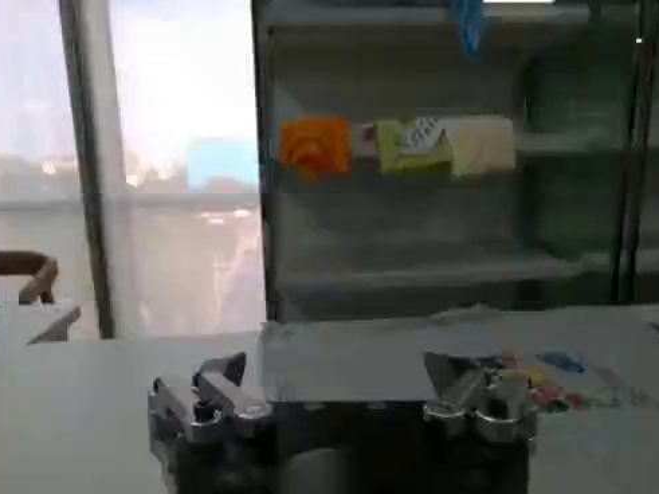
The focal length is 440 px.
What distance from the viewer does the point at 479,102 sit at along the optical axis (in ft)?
5.305

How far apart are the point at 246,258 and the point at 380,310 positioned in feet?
1.893

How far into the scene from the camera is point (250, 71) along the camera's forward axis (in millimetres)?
1668

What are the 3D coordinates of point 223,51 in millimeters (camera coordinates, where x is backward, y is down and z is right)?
(-1659, -737, -401)

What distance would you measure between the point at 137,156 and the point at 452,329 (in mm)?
1477

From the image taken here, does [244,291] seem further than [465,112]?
Yes

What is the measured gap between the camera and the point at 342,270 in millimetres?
1304

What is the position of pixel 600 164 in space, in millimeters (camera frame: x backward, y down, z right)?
(-1262, -230, 754)

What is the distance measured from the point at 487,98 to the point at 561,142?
419 millimetres

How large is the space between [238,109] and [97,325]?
3.489ft

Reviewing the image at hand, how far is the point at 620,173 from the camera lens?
1190mm

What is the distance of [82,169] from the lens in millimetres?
1690

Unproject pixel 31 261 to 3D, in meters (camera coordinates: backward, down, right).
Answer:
(-1.571, 0.052, -1.097)

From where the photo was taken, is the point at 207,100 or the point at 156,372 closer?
the point at 156,372

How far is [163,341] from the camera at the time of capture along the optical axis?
2.085 ft

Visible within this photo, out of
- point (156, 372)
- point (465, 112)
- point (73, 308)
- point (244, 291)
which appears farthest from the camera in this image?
point (244, 291)

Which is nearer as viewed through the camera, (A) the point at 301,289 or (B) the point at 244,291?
(A) the point at 301,289

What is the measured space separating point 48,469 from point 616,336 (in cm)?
70.1

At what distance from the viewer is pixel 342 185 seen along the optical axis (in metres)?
1.577

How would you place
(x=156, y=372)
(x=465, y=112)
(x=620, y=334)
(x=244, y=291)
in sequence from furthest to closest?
1. (x=244, y=291)
2. (x=465, y=112)
3. (x=620, y=334)
4. (x=156, y=372)

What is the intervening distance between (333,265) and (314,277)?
141 mm

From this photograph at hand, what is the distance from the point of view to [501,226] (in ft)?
5.476

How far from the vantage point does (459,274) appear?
1.261 metres
